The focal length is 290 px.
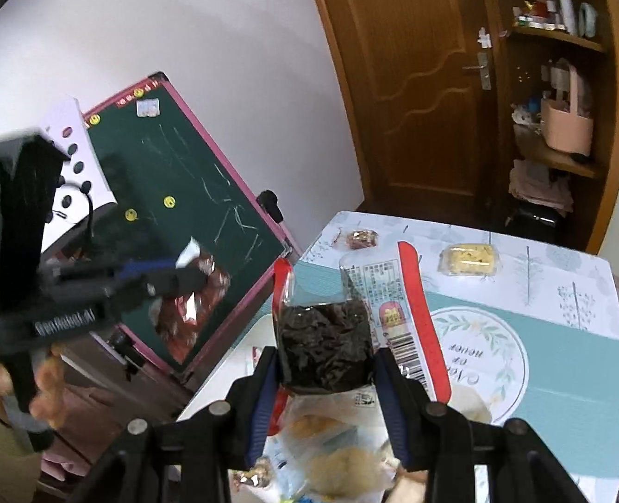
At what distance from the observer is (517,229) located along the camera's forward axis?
991mm

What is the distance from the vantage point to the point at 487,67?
91.8 centimetres

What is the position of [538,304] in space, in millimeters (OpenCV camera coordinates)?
(372, 76, 345)

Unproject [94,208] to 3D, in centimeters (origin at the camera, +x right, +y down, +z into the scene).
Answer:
(-32.9, -7.5, 33.7)

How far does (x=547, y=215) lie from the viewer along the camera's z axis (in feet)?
2.777

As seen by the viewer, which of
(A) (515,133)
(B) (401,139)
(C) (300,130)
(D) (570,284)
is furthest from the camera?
(B) (401,139)

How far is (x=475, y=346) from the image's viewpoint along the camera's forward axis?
0.337 meters

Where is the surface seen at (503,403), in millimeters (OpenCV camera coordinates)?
(246, 188, 258)

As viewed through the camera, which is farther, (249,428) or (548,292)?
(548,292)

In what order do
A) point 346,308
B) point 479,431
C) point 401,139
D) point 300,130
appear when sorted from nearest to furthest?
1. point 479,431
2. point 346,308
3. point 300,130
4. point 401,139

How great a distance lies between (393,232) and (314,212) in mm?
927

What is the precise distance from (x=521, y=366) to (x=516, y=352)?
0.078 feet

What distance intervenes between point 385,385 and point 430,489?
0.050 m

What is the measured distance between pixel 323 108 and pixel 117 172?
3.654 feet

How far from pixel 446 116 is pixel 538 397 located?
1.397m

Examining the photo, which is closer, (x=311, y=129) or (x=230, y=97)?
(x=230, y=97)

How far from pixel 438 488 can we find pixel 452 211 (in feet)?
5.858

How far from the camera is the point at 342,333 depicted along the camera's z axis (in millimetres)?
111

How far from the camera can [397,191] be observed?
173.7 centimetres

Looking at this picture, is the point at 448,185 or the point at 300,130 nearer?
the point at 300,130

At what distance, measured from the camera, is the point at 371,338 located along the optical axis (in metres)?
0.112

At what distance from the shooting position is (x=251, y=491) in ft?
0.853

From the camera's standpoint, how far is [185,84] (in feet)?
2.540
